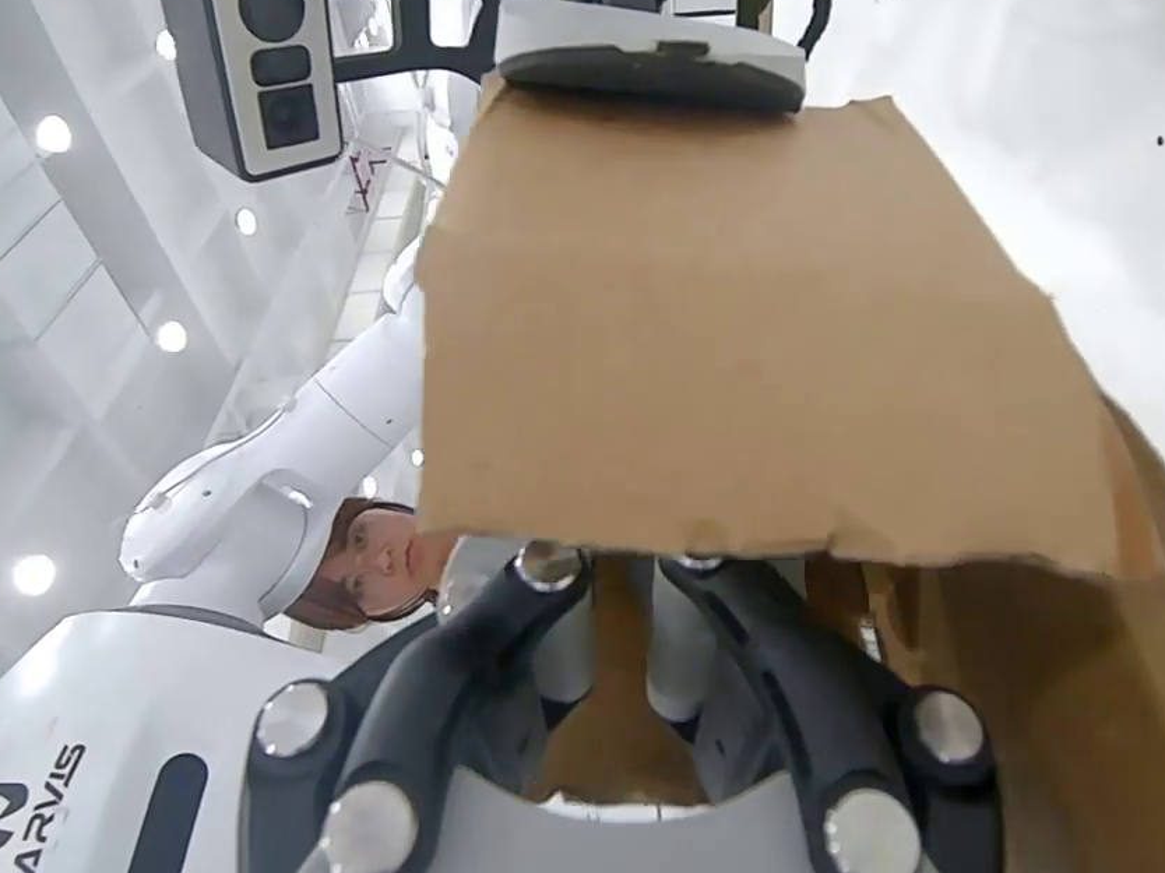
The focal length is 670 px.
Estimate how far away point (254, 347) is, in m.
5.372
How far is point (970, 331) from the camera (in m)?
0.074
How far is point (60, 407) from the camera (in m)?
3.869
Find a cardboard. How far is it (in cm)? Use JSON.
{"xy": [699, 328], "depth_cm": 7.5}
